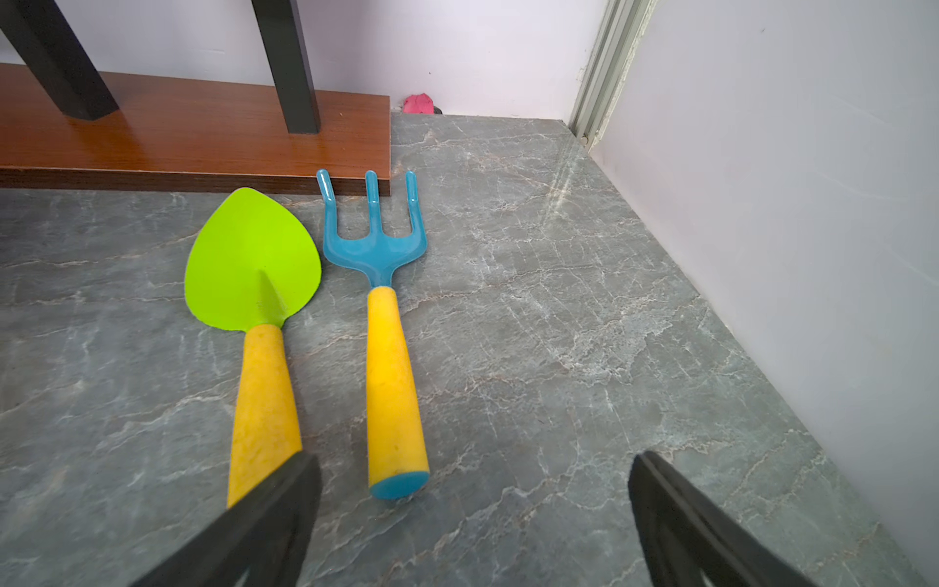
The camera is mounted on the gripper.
* **the trowel @ (254, 263) separation from fingertips:** 18.7 cm
